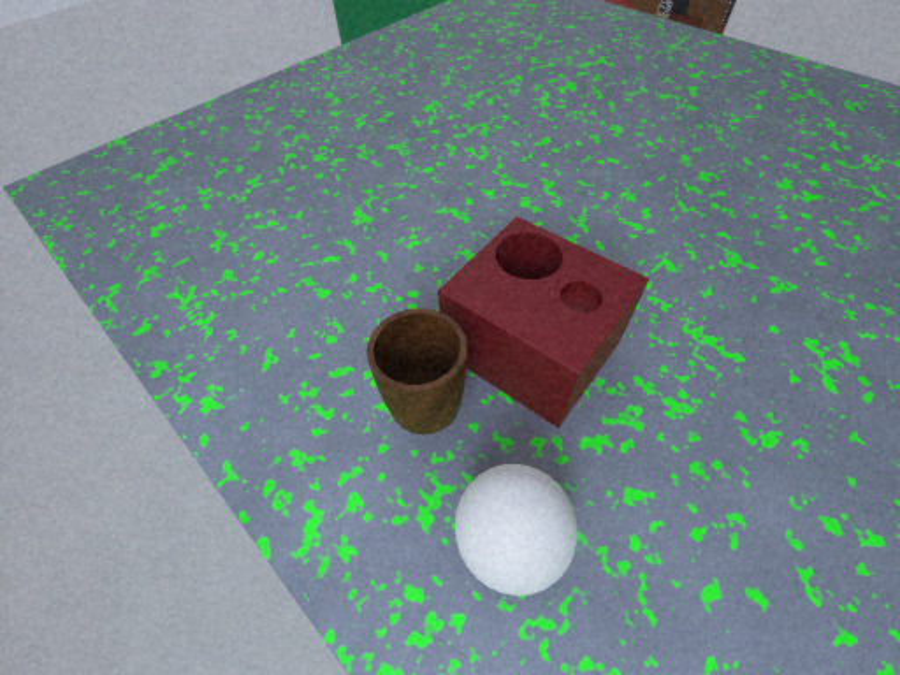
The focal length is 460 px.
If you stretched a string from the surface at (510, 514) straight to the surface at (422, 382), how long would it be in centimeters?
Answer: 11.2
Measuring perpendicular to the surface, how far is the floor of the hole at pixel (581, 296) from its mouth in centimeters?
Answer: 0.8
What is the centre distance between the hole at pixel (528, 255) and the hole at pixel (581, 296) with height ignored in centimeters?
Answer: 4.0
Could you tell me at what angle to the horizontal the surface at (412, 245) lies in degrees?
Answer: 0
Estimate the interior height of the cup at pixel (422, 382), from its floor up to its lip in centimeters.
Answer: 5.3
